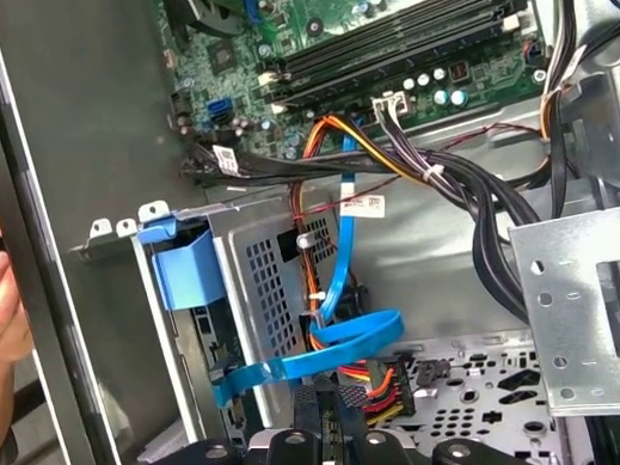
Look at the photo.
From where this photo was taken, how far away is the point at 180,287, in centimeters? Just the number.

20.4

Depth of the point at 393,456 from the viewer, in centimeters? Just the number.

10.9

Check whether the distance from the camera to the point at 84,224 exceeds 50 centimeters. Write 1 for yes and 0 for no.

0

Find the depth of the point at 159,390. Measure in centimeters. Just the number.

27.8

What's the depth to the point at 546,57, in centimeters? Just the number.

25.5

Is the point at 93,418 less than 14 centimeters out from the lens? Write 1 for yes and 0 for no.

0

